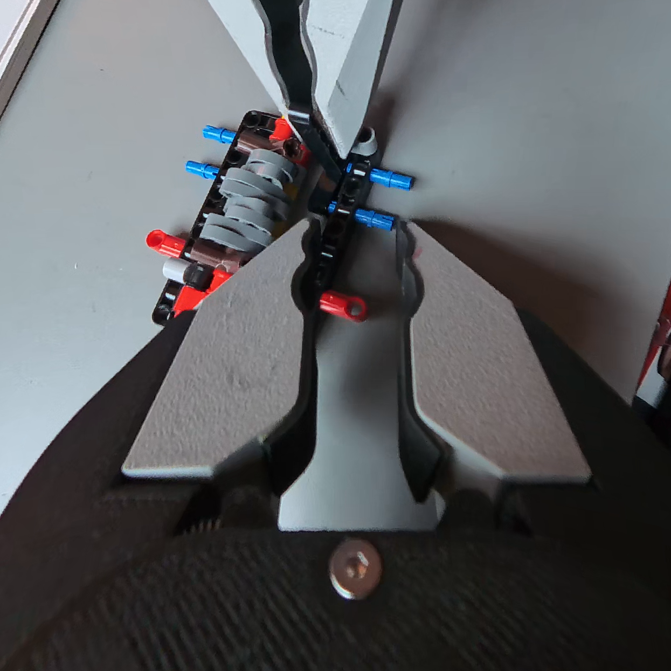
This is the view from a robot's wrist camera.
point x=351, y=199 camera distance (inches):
5.8
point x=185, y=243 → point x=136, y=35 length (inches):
4.7
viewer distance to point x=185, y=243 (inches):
5.8
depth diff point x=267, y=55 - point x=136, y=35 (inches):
-2.8
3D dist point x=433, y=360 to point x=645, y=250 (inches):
3.9
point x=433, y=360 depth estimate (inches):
3.3
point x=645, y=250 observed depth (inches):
5.1
